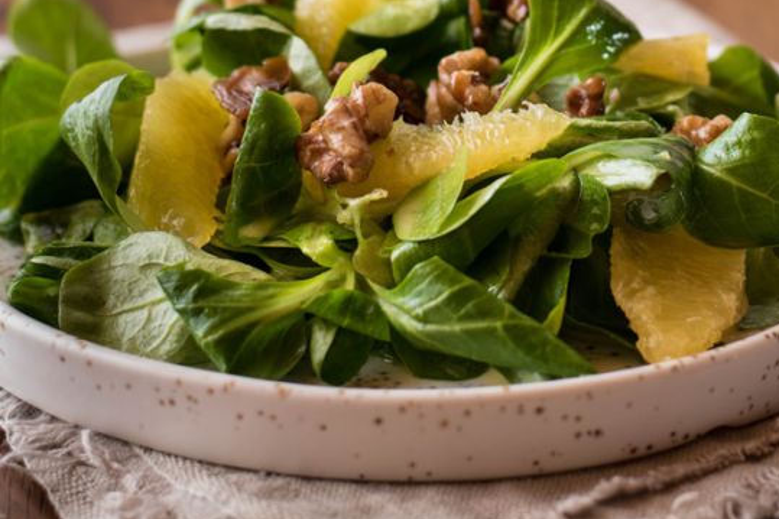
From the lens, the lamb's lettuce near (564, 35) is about 616 millimetres away.
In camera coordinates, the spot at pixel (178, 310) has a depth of 565 millimetres.
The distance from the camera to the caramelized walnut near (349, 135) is 582 millimetres.
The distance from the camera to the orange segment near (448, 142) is 588 millimetres.
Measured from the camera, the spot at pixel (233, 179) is 585 millimetres away.
